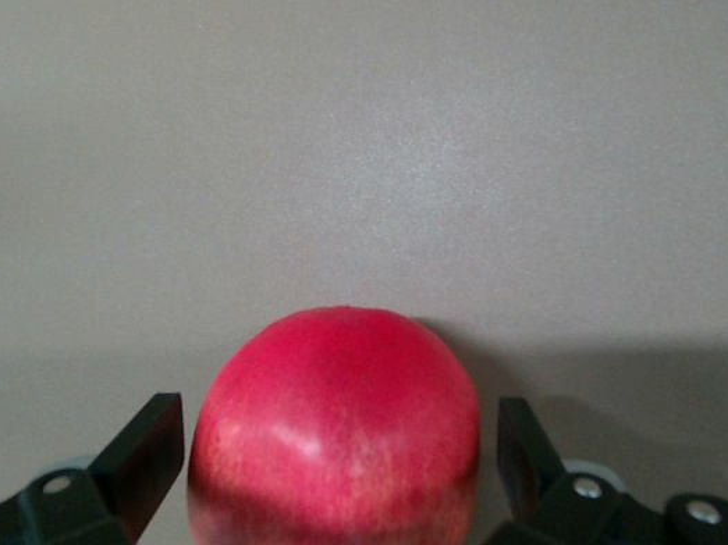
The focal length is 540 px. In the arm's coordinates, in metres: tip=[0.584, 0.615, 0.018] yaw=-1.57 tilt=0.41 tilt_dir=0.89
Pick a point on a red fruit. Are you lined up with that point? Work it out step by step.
Red fruit: pixel (338, 430)
Spot straight below the gripper: (345, 409)
Gap right in the picture ~ 0.018 m
Gap up in the picture ~ 0.007 m (measured parallel to the ground, though from here the point appears below the landing spot)
Picture right, in the arm's axes = (cos(yaw), sin(yaw)) = (cos(-1.57), sin(-1.57)) = (0.001, -1.000)
Picture up, in the arm's axes = (-sin(yaw), cos(yaw)) = (1.000, 0.001)
Move = gap right * picture right + gap up * picture up = 0.018 * (0.001, -1.000) + 0.007 * (1.000, 0.001) = (0.007, -0.018) m
Goal = tip + move = (0.584, 0.615) + (0.007, -0.018) = (0.591, 0.597) m
Length of the move = sqrt(0.007**2 + (-0.018)**2) = 0.019 m
Lined up (within 0.02 m)? 0.019 < 0.02, so yes
